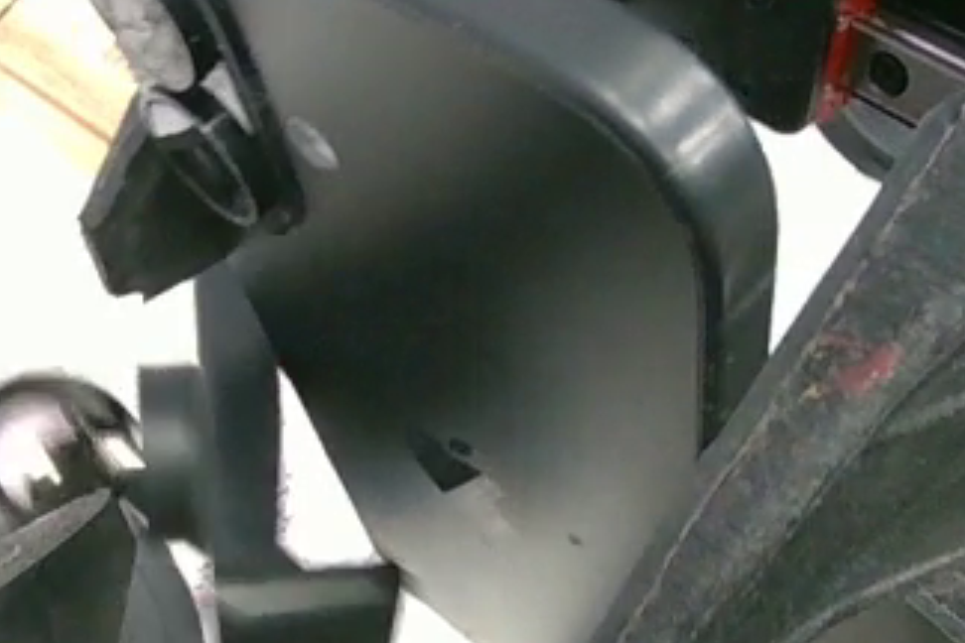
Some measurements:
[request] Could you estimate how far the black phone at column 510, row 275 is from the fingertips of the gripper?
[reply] 0.066 m
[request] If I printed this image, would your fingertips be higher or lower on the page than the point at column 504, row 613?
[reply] higher
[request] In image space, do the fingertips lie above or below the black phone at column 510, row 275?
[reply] below
